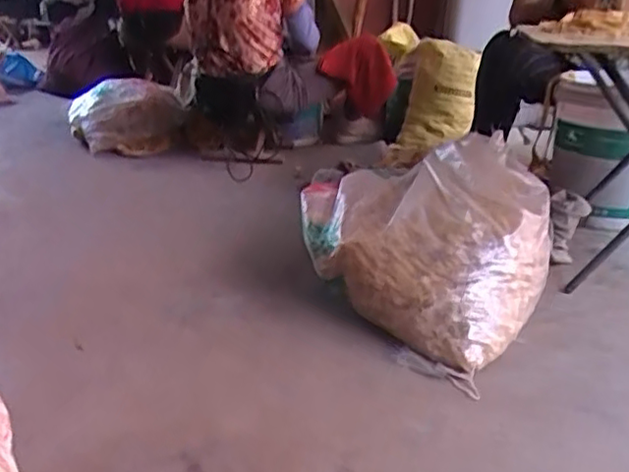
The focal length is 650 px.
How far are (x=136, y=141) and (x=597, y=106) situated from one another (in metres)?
1.64

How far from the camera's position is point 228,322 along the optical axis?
123.7 cm

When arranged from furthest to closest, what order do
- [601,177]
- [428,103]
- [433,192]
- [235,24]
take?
[428,103], [235,24], [601,177], [433,192]

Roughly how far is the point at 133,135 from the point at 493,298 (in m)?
1.80

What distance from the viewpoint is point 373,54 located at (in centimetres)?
231.6

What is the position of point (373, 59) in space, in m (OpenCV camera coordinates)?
(0.218, -0.646, 2.380)

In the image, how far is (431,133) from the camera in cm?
261.8

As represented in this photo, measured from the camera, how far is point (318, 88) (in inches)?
96.74

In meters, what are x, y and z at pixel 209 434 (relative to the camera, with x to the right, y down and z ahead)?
(-0.156, 0.295, 0.968)

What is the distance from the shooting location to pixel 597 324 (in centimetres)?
122.4

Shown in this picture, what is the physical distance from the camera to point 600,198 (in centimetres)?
159.0

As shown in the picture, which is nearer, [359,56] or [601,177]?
[601,177]

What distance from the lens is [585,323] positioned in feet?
4.03

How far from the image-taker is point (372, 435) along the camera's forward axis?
932 mm

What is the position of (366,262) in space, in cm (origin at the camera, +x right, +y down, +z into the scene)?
(9.3, 4.7, 117.3)

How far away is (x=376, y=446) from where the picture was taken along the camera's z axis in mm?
914

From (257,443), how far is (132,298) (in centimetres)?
57.3

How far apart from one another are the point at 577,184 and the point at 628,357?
2.168ft

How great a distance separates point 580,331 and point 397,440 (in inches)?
18.76

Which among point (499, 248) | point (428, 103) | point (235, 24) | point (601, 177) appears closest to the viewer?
point (499, 248)

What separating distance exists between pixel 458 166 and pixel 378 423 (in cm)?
59.3

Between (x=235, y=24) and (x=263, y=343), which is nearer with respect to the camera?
(x=263, y=343)

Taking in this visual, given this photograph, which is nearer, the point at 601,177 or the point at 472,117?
the point at 601,177
